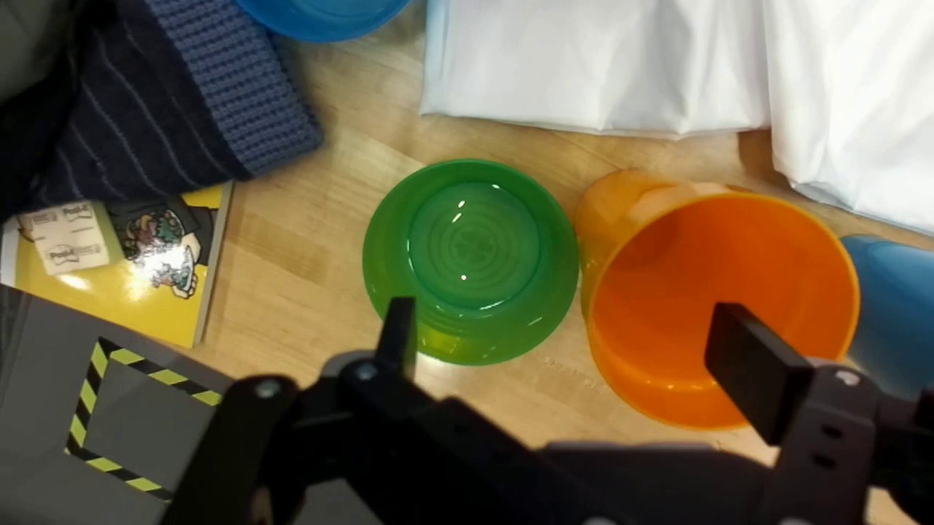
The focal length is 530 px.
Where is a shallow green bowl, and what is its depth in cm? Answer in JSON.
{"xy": [473, 247], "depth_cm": 33.9}
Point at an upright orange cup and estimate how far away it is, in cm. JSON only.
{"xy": [692, 277], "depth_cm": 29.3}
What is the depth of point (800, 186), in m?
0.291
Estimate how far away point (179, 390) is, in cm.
159.7
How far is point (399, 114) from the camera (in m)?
0.322
